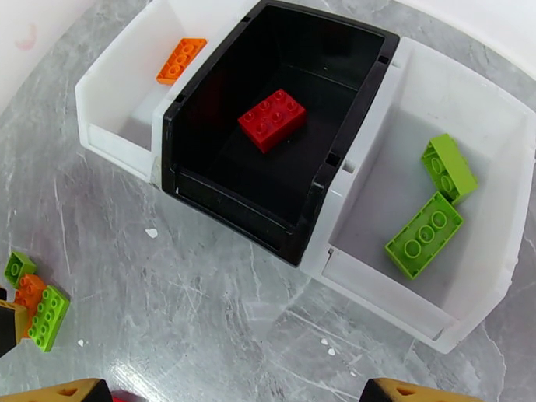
(1) Which way should the gripper drift, left or right, to bump into the green lego near (431, 228)?
Solution: right
(2) Held up as a printed transparency and seen from its reverse side, which side of the green lego near (431, 228) would the lime green brick near (53, 307) be on, left or right?
Solution: right
(3) If pixels are streamed from the bottom row upward, does the red lego near (278, 115) arrive before the lime green brick near (53, 307)?
Solution: no
(4) If someone named the wrong side of the lime green brick near (53, 307) for the red lego near (278, 115) from the camera's view, which side would a correction say: left or right?
Solution: right
